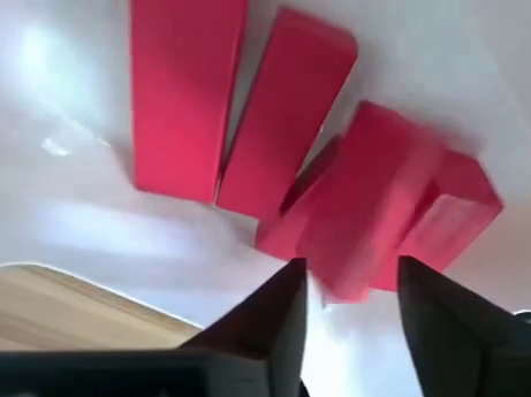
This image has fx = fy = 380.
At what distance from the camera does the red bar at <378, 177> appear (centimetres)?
Close to 11.4cm.
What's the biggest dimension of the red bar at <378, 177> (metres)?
close to 0.058m
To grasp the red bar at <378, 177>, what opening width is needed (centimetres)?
3.2cm
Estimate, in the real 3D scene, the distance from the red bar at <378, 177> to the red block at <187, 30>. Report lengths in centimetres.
6.8cm
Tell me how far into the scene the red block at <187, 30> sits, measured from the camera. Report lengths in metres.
0.100m or so.
